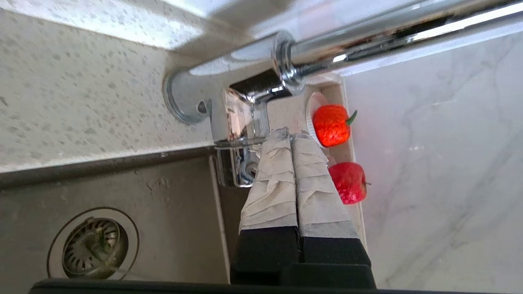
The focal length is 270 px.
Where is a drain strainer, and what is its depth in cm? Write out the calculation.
Location: (93, 250)
Opposite edges: (53, 241), (137, 244)
Apparent size = √((137 - 53)² + (244 - 241)²) = 84 px
Real size ≈ 11.0 cm
Distance from the camera = focal length × real size / apparent size = 270 × 11.0 / 84 = 35.4 cm
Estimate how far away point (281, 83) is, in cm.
19.4
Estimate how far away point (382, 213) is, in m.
0.53
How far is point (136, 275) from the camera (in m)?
0.40
